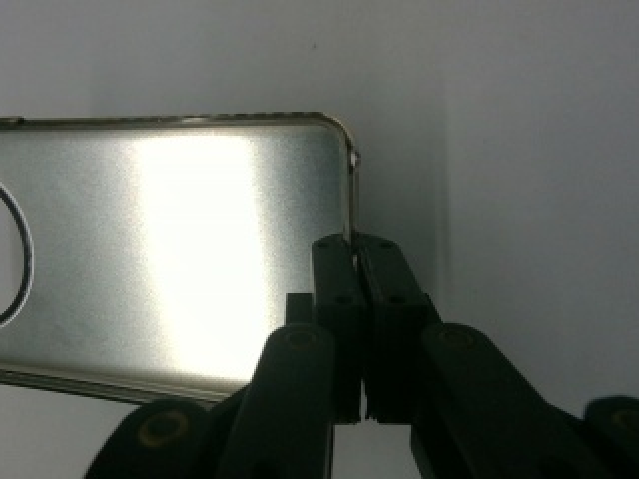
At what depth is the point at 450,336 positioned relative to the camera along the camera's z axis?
70 millimetres

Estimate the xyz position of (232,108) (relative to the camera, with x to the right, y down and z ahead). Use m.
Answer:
(-0.035, -0.052, 0.172)

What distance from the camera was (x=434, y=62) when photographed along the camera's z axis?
13.7 centimetres

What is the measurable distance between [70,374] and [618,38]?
7.23 inches

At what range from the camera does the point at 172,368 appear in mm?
115

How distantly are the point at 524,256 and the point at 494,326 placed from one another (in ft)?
0.076

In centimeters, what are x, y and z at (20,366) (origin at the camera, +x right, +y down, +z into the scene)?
(-9.6, 4.1, 13.8)

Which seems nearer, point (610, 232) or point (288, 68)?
point (610, 232)

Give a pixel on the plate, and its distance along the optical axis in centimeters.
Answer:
(142, 250), 11.3 centimeters

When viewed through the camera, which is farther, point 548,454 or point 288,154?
point 288,154

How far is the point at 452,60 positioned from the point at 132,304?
11.9 centimetres

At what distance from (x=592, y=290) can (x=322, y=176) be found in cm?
8.5

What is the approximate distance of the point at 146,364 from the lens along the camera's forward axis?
0.118 metres

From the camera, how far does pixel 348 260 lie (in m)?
0.089

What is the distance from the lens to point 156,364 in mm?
117

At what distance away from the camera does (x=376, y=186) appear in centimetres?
14.8

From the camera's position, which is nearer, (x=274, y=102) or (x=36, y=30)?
(x=274, y=102)

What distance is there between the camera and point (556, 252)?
12.5 centimetres
